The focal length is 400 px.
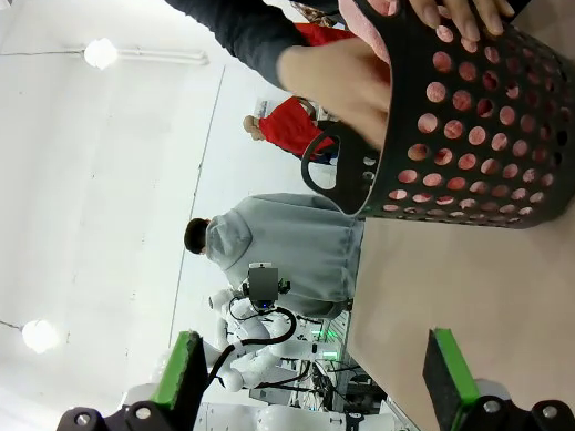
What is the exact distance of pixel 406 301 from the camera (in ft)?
2.498

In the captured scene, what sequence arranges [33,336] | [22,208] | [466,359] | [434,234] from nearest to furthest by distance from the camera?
[466,359]
[434,234]
[33,336]
[22,208]

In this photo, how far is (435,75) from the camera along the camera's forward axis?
0.257 metres

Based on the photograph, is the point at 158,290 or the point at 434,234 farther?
the point at 158,290

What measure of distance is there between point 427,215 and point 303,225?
1.532 meters

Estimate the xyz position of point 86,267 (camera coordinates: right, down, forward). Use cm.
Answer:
(-243.2, 61.9, 442.3)

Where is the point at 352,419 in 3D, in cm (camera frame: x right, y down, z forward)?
(18.2, 57.8, 102.8)

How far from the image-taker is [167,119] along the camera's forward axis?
15.419ft

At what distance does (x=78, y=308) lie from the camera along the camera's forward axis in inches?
171.30

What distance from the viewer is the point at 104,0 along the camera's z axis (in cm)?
392.3

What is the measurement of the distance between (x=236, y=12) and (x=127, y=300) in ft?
14.519

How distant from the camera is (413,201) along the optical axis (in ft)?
0.999

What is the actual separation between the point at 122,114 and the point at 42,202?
1.507 meters

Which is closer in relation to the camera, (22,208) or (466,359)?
(466,359)

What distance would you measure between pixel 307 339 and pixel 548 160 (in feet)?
7.671

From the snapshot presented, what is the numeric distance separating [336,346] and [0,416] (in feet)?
12.418

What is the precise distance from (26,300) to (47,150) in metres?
1.933

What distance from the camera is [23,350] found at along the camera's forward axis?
160.73 inches

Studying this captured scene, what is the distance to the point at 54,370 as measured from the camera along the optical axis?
4191 mm

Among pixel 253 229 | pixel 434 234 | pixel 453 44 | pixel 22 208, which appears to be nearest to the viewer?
pixel 453 44

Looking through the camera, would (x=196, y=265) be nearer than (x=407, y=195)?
No

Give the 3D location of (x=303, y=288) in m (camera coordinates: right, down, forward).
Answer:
(0.071, 0.337, 1.832)

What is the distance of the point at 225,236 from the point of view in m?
1.878
